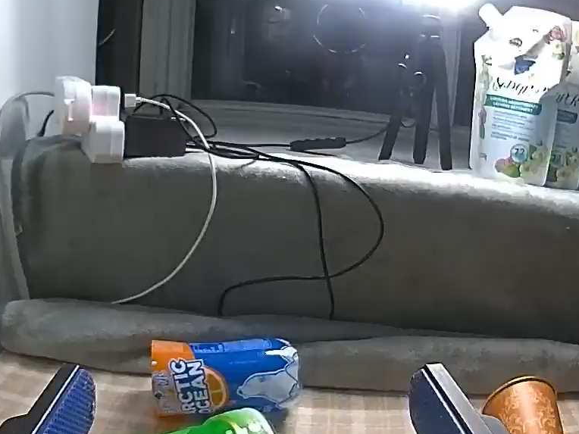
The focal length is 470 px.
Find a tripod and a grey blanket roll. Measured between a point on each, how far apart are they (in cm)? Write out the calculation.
Tripod: pixel (423, 76), depth: about 44.5 cm
Grey blanket roll: pixel (103, 336), depth: about 42.5 cm
Offset across the image: about 41.7 cm
Depth offset = 44.5 - 42.5 = 2.0 cm
Straight-line distance = sqrt(offset across the image^2 + depth offset^2) = sqrt(41.7^2 + 2.0^2) = 41.7 cm
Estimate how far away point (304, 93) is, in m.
1.165
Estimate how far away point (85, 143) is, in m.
0.424
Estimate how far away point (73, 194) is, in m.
0.444
